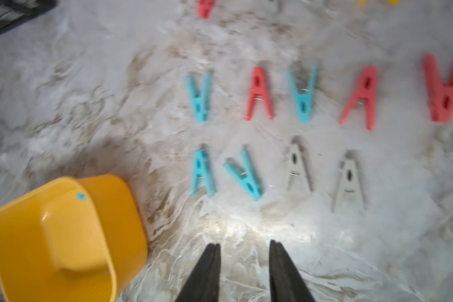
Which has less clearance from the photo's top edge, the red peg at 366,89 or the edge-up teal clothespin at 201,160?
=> the red peg
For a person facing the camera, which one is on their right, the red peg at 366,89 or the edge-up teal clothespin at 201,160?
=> the edge-up teal clothespin
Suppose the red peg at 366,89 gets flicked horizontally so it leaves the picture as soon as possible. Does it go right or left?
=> right
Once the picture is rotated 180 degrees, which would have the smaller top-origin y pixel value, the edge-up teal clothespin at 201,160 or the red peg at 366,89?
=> the edge-up teal clothespin
